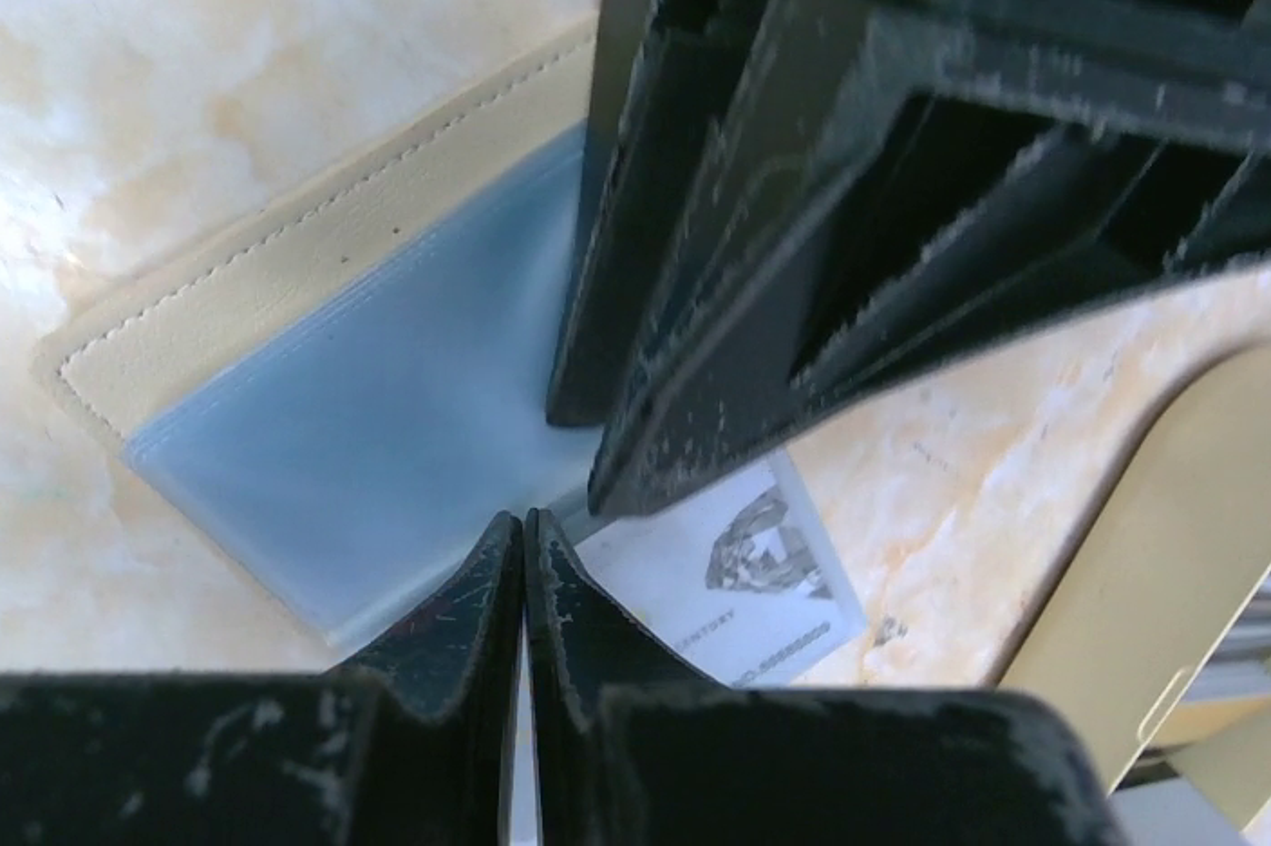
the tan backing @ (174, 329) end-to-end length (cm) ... 10.3
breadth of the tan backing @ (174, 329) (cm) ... 1.6
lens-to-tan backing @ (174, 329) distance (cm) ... 12.4
